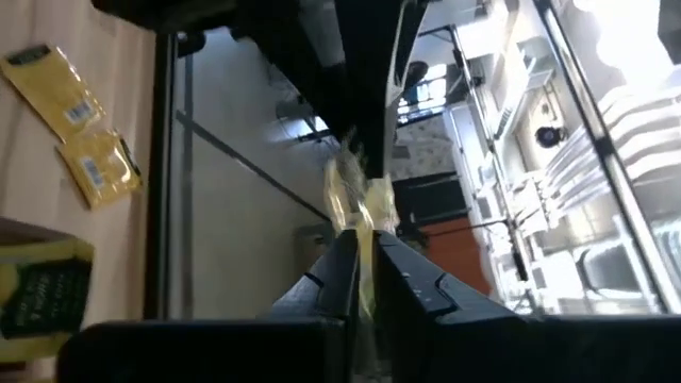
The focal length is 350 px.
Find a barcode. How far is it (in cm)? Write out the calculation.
Location: (81, 112)
Edge pixels: (69, 121), (91, 106)
Apparent span = √((91 - 69)² + (121 - 106)²) = 27 px
Physical span ≈ 2.6 cm
Depth = focal length · physical span / apparent span = 350 · 2.6 / 27 = 33.7 cm
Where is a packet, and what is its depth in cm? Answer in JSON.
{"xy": [38, 70], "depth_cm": 29.4}
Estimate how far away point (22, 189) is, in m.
0.265
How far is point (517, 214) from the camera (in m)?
4.162
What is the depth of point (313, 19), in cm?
11.2
